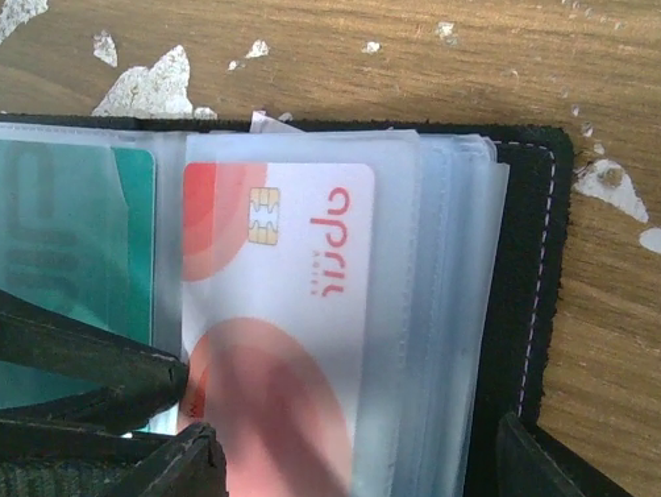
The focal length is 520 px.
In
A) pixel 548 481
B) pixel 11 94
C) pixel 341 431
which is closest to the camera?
pixel 548 481

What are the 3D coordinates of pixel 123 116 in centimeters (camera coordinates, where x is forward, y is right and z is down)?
(13.7, -5.3, -3.4)

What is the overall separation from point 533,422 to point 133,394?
0.087 m

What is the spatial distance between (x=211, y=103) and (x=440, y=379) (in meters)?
0.082

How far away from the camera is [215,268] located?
11.0cm

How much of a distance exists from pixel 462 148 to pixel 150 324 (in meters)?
0.083

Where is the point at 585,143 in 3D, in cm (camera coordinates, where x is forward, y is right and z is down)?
(9.0, 4.5, -1.9)

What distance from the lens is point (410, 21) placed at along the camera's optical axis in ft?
0.339

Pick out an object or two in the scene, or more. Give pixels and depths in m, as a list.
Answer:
- open card holder (535, 259): 0.091 m

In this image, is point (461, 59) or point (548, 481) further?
point (461, 59)

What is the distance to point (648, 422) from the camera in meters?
0.086

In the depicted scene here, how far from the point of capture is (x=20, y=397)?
4.96 inches

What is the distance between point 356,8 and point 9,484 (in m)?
0.104

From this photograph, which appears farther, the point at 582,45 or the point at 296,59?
the point at 296,59

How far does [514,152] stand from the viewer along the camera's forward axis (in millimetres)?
92

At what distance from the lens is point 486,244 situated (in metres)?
0.088

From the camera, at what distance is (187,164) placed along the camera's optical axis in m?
0.113

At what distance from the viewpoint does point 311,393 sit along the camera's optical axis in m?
0.096
